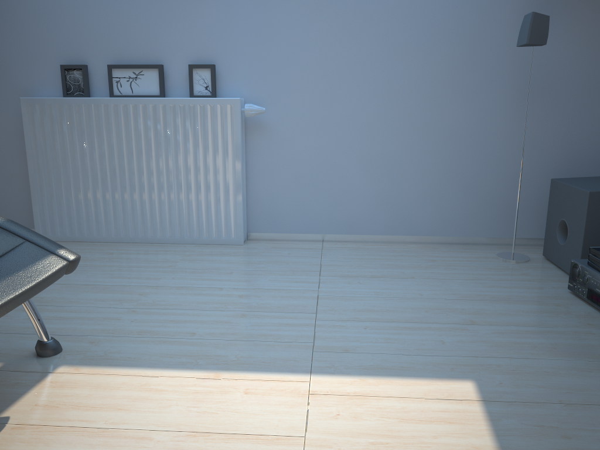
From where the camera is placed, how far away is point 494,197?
9.42 feet

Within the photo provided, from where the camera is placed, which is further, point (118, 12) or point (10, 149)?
point (10, 149)

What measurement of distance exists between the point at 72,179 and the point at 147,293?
1.10 metres

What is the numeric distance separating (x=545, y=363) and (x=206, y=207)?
1878 millimetres

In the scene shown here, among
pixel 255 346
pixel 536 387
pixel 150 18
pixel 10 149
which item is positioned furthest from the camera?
pixel 10 149

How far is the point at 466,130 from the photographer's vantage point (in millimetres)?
2802

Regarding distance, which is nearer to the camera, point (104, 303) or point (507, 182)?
point (104, 303)

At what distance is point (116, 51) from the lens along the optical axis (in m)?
2.83

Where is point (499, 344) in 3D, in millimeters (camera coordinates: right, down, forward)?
(651, 391, 1696)

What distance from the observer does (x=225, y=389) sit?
1.43m

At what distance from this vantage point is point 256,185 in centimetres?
294

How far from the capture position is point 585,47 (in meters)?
2.67

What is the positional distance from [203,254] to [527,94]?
1.90m

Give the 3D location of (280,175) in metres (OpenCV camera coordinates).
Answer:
(-0.11, -0.28, 2.92)

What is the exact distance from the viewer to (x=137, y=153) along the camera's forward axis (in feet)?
9.26

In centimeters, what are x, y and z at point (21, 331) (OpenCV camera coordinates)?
(-96, 37, 179)

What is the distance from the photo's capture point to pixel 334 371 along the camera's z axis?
152cm

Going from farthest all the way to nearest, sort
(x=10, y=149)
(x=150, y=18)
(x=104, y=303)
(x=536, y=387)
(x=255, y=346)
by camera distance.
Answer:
(x=10, y=149) → (x=150, y=18) → (x=104, y=303) → (x=255, y=346) → (x=536, y=387)

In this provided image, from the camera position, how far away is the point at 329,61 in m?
2.77

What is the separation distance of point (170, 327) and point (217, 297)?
314mm

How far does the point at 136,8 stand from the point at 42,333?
1893 mm

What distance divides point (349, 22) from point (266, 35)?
0.44m
